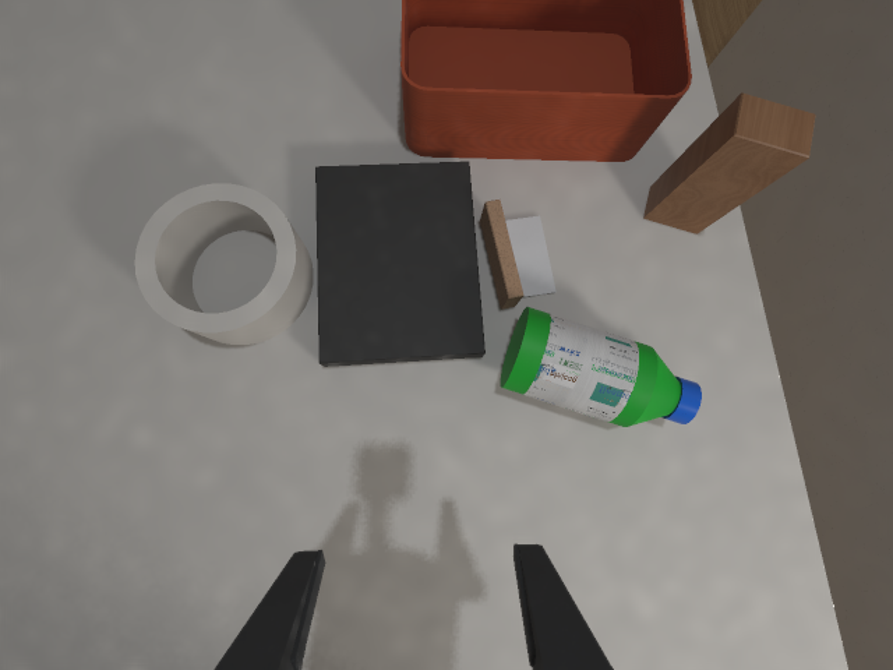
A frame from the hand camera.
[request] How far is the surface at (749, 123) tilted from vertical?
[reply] ~90°.
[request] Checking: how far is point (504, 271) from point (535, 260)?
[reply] ~4.6cm.
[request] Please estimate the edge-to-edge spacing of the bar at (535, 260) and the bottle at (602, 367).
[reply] ~2.1cm.
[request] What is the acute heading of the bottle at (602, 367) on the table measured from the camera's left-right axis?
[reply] ~18°.
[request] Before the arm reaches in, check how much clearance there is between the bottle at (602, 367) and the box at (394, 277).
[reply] ~1.6cm.
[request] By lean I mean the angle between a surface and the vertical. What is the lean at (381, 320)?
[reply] ~90°.
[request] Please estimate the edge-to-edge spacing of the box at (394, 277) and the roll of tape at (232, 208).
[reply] ~0.7cm.
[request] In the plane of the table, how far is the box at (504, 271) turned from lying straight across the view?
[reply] ~78°.
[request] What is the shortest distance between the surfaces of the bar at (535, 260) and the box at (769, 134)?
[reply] ~8.3cm.
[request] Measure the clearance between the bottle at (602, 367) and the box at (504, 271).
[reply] ~0.8cm.
